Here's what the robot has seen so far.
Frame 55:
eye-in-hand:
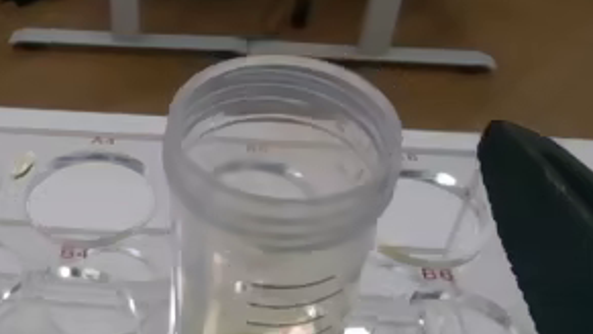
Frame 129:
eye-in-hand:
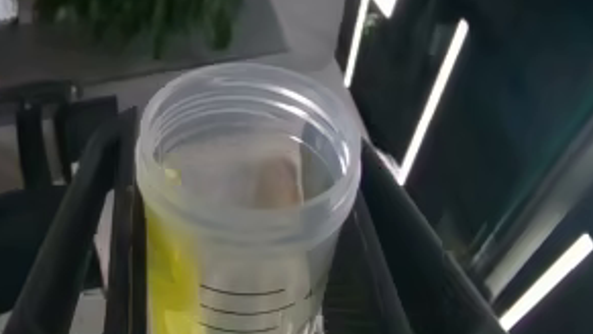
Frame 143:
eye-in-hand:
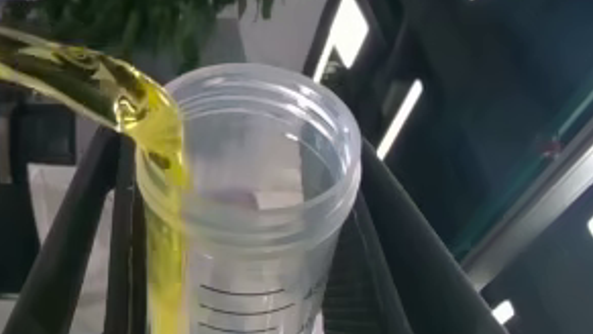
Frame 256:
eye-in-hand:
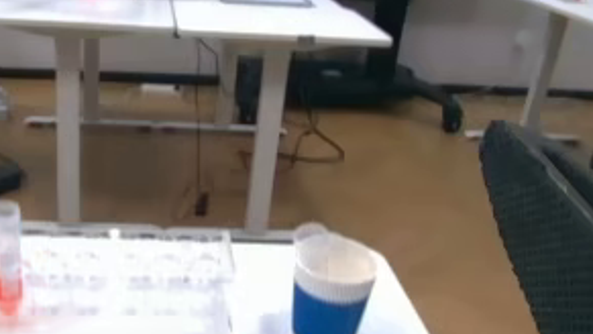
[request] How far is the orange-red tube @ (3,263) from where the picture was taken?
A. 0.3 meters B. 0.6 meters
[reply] B
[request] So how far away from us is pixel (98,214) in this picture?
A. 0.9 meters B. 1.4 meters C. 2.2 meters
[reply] C
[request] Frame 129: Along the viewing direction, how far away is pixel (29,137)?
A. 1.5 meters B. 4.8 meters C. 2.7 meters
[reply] C
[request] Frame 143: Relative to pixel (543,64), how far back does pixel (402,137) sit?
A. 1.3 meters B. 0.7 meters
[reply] A
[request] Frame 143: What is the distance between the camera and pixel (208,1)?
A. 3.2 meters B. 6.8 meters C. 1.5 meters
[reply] A
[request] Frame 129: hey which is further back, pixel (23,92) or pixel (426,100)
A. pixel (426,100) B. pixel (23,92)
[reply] A
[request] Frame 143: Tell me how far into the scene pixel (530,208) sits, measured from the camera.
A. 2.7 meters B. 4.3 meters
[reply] B
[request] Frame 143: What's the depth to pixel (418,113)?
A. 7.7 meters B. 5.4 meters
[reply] B
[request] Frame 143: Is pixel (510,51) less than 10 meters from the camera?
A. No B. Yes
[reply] B
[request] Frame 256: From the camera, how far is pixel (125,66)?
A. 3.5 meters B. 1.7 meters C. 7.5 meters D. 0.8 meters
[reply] A
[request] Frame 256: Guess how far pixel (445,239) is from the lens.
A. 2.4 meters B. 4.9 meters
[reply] A
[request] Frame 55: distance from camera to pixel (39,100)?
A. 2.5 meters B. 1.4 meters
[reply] B
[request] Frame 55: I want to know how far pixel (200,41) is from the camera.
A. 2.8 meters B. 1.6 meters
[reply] B
